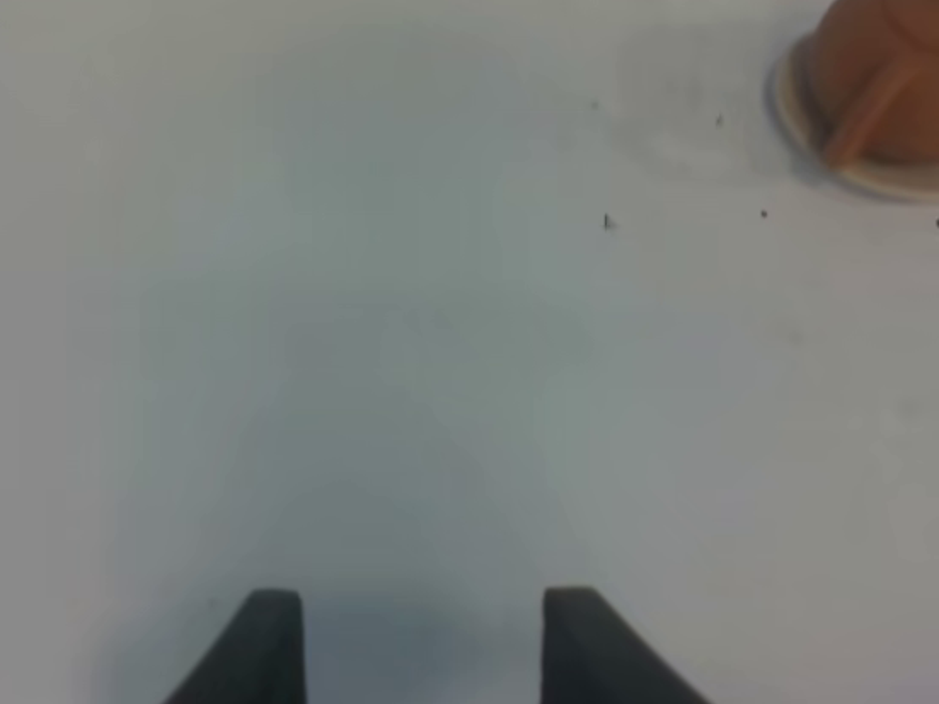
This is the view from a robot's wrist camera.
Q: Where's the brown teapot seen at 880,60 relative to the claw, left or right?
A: Right
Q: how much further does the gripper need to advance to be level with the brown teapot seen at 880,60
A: 33.4 cm
